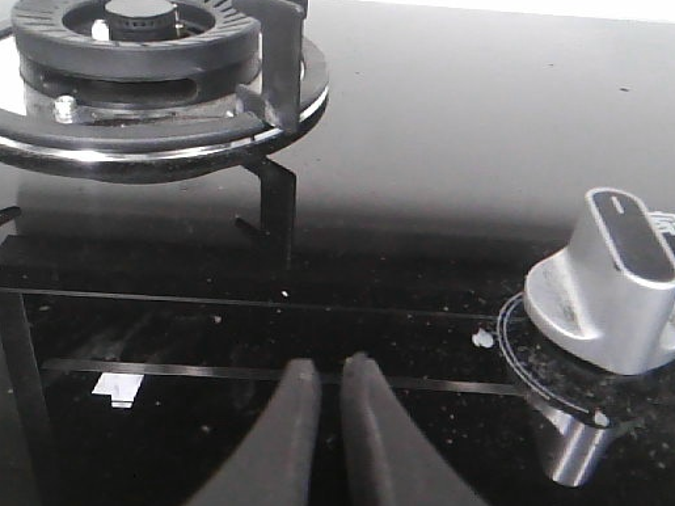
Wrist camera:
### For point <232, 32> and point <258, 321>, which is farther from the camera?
point <232, 32>

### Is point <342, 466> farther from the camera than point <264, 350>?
no

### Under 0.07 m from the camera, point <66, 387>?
no

